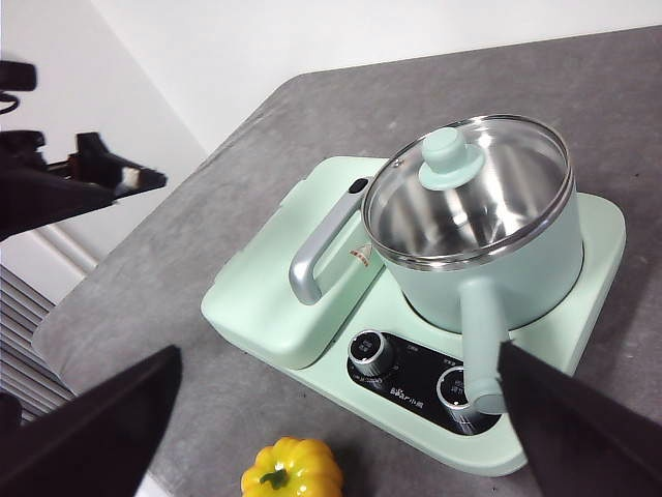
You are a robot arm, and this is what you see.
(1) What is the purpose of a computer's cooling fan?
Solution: A cooling fan moves air through the computer to carry heat away from its components.
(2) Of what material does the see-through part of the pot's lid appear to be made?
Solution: Clear glass
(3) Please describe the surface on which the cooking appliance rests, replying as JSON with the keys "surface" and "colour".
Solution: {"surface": "tabletop", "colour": "grey"}
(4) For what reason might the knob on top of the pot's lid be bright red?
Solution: The knob is pale green, not red.
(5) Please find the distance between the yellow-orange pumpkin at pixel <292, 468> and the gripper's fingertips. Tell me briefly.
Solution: Approximately 28.0 cm.
